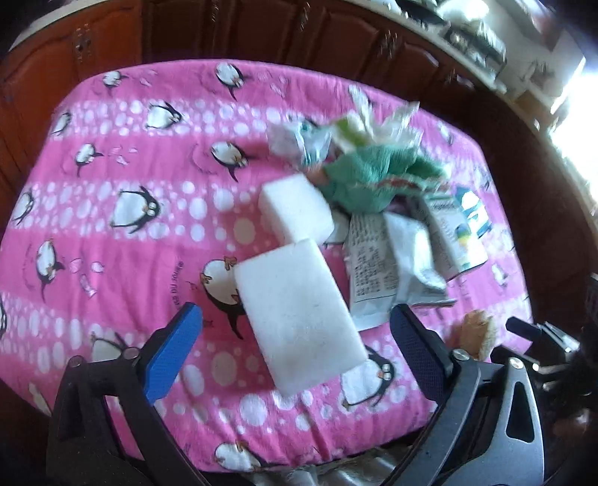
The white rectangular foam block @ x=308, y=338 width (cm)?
~5.6 centimetres
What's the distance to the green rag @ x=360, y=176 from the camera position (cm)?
~18.4 centimetres
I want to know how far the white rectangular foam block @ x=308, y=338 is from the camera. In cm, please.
~12.4 centimetres
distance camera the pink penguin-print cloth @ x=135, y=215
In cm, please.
~16.7 centimetres
